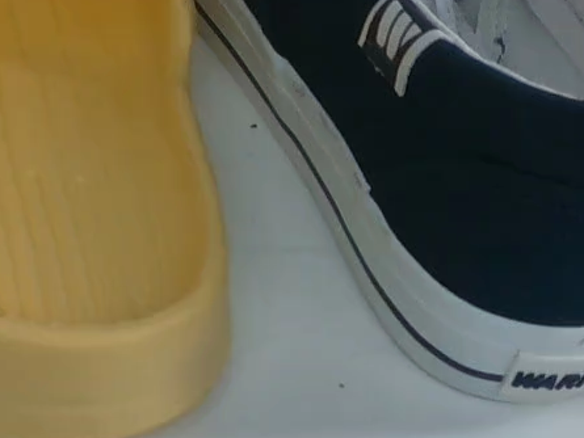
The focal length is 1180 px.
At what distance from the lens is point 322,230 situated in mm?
285

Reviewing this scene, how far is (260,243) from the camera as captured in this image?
27.8 centimetres

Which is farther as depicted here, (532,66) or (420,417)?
(532,66)

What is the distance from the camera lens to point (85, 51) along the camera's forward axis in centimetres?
29.0

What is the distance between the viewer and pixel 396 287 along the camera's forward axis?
0.253 meters

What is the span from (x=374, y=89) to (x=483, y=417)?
0.075 meters

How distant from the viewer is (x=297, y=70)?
278 millimetres

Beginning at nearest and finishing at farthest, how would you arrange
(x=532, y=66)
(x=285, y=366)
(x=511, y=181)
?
(x=511, y=181) < (x=285, y=366) < (x=532, y=66)

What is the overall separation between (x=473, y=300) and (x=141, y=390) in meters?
0.070

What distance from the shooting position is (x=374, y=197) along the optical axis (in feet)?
0.830

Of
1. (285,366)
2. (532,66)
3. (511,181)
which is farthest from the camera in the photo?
(532,66)

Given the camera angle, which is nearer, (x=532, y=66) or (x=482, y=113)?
(x=482, y=113)

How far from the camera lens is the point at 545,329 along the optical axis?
0.240 metres

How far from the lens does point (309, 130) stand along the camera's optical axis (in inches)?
11.06

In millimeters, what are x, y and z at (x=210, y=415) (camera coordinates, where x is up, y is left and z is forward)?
(-40, 17, 241)

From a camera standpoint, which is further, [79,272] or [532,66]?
[532,66]

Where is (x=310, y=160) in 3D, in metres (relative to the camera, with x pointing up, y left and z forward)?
(0.014, -0.004, 0.286)

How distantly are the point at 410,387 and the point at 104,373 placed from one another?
0.245 ft

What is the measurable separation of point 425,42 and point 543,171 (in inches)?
1.45

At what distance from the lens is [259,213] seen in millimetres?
286

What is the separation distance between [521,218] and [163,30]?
0.103 metres

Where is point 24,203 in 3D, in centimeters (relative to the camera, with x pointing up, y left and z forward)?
(0.3, 5.7, 25.3)

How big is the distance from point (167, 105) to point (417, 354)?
0.265ft
